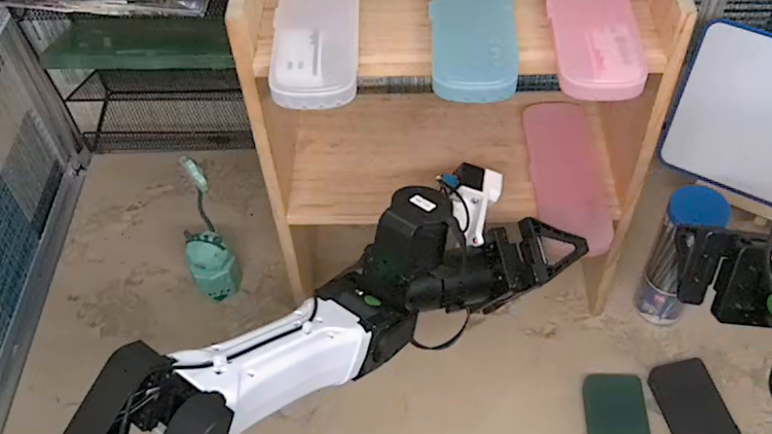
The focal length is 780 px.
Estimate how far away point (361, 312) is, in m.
0.666
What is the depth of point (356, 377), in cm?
66.5
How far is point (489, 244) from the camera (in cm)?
76.3
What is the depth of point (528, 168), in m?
0.892
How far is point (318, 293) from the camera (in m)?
0.672
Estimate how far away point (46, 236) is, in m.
1.186
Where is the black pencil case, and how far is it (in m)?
(692, 407), 0.941 m
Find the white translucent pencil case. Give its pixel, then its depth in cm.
(314, 52), 67.6 cm
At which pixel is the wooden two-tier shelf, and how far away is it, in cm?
(363, 66), 69.7 cm
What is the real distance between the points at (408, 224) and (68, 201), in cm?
78.1
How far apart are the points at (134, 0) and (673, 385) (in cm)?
76.3
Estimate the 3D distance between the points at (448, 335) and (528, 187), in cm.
21.3
